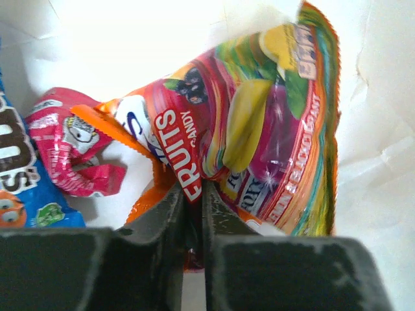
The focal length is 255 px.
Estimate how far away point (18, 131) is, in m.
0.132
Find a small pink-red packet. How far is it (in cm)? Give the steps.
Pixel: (65, 149)
Opposite edges: (52, 88), (94, 193)
Size in the image = sqrt((94 - 52)^2 + (193 - 88)^2) = 113 px
True size ≈ 6.8 cm
Depth = focal length * true size / size in the image = 255 * 6.8 / 113 = 15.3 cm
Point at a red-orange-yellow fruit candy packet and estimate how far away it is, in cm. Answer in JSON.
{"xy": [259, 130], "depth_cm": 12.0}
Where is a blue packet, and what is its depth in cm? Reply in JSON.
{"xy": [13, 194], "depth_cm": 12.9}
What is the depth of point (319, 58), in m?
0.125
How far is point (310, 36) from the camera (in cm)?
12.5
